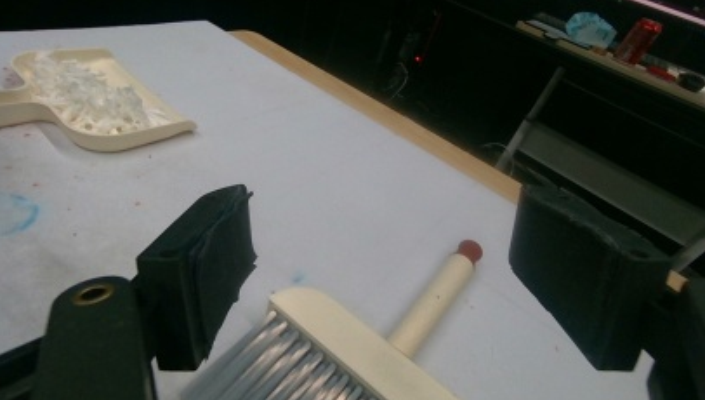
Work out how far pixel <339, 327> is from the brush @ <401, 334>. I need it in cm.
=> about 4.4 centimetres
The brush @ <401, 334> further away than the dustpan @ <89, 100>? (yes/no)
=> no
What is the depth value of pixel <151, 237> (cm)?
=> about 27.3 centimetres
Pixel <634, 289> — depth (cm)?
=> about 6.6 centimetres
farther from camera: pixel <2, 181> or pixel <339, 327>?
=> pixel <2, 181>
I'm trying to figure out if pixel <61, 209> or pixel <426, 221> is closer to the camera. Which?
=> pixel <61, 209>
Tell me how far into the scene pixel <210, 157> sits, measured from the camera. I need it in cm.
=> about 36.1 centimetres
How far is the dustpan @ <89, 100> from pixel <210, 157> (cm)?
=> about 11.3 centimetres
